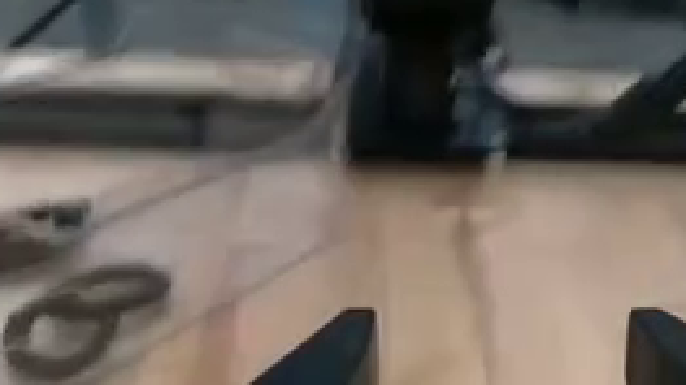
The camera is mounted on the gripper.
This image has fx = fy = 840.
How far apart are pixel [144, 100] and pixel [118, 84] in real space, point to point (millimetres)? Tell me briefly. Pixel [144, 100] and pixel [118, 84] sit about 40 millimetres from each other.
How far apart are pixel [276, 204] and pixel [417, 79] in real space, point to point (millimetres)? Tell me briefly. Pixel [276, 204] and pixel [417, 79] sit about 130 millimetres from each other.
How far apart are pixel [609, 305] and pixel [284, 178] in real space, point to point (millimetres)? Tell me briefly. Pixel [609, 305] and pixel [284, 178] sit about 233 millimetres from each other.
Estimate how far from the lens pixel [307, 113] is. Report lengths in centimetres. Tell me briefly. From the lens, pixel [307, 113] is about 63.7 centimetres away.
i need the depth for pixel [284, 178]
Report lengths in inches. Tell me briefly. The distance from the camera to pixel [284, 178] is 22.6 inches.
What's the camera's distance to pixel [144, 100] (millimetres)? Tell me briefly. The distance between the lens and pixel [144, 100] is 661 millimetres.
